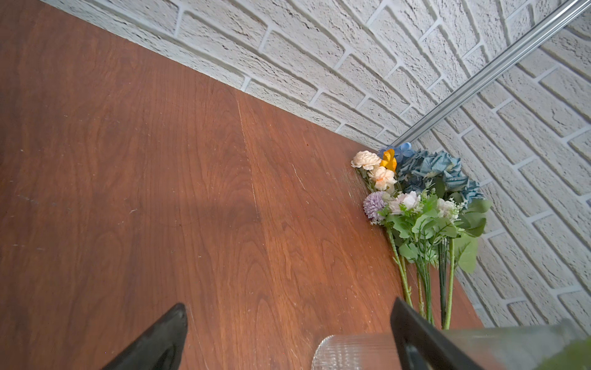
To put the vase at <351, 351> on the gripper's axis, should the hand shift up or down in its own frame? down
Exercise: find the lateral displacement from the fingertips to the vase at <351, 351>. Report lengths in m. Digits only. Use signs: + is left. -0.069
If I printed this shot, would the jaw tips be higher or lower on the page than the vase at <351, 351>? Higher.
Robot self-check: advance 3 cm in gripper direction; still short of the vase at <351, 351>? Yes.
